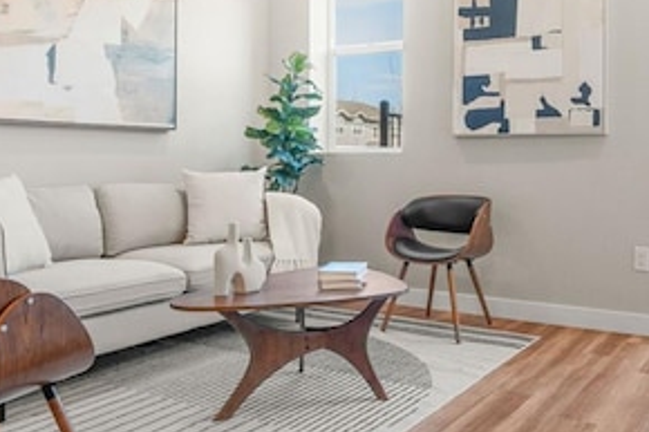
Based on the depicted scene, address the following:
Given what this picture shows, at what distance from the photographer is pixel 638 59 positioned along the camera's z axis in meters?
4.07

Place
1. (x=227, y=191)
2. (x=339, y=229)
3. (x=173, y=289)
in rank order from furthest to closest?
(x=339, y=229)
(x=227, y=191)
(x=173, y=289)

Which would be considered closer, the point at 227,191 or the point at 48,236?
the point at 48,236

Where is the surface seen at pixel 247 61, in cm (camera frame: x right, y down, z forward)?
(-56, -115, 544)

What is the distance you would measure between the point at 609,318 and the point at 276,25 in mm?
3140

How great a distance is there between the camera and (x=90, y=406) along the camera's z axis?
305cm

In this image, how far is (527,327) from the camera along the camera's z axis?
4.37 m

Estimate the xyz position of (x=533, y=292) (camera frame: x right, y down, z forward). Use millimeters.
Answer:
(1289, 460, 4528)

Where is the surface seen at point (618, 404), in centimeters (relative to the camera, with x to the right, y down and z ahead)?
(120, 76, 301)

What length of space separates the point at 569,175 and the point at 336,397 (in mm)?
2123

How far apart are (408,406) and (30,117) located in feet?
8.15

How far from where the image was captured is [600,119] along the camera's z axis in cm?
420

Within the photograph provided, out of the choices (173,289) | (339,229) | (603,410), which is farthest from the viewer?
(339,229)

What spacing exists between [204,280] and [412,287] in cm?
167

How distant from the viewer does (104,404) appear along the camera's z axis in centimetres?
308

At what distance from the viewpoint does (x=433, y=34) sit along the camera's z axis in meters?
4.82

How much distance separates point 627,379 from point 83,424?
7.54 feet

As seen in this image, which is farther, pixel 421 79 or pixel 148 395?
pixel 421 79

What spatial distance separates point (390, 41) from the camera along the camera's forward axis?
520cm

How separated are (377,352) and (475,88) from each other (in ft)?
6.05

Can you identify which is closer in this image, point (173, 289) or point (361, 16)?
point (173, 289)

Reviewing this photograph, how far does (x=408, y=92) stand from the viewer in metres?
4.97

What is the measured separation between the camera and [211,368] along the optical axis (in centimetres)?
358
